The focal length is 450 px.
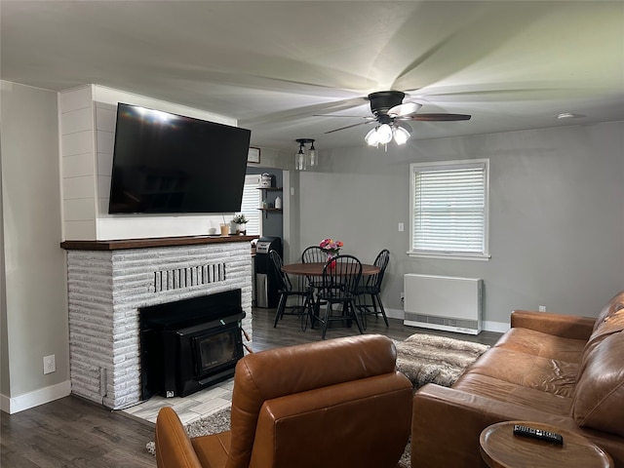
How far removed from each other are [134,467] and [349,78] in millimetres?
2721

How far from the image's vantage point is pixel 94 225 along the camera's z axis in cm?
331

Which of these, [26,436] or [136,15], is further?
[26,436]

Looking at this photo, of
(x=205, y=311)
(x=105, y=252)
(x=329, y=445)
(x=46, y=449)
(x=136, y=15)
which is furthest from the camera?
(x=205, y=311)

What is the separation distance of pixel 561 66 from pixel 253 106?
229 cm

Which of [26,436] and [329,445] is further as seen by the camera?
[26,436]

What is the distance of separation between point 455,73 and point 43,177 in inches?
120

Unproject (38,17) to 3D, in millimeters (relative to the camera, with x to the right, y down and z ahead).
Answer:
(-1273, -1010, 2105)

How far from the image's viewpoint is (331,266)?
5.34m

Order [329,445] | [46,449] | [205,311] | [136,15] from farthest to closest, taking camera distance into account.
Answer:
[205,311]
[46,449]
[136,15]
[329,445]

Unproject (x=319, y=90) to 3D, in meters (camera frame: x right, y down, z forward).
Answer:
(0.05, -1.06, 3.35)

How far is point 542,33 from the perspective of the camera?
2334 mm

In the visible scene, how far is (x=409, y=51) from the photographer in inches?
100

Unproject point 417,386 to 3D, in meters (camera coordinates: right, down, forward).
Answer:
(0.71, 1.03, 3.05)

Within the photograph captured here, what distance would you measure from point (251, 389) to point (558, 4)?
206 cm

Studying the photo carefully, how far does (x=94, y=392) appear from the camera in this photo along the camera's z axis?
3416 mm

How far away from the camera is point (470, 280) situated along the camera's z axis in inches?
209

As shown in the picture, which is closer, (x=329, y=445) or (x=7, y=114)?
(x=329, y=445)

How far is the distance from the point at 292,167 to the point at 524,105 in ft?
11.5

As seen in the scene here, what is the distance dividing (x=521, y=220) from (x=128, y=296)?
4201mm

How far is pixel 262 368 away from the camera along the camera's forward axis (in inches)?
51.6

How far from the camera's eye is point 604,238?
15.5 feet

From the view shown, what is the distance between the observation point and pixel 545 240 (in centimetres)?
502
